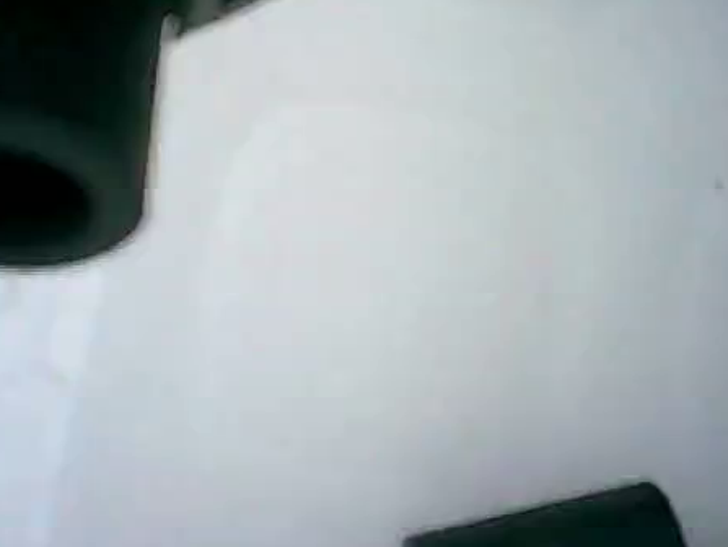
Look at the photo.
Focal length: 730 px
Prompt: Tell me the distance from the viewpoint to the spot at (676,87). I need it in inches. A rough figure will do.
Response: 10 in

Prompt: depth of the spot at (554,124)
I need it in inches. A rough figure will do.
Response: 10 in

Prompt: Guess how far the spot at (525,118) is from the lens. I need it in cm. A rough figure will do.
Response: 24 cm

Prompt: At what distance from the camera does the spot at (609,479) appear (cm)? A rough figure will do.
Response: 27 cm

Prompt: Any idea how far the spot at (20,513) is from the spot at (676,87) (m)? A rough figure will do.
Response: 0.27 m

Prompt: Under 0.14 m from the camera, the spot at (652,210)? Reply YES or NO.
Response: NO

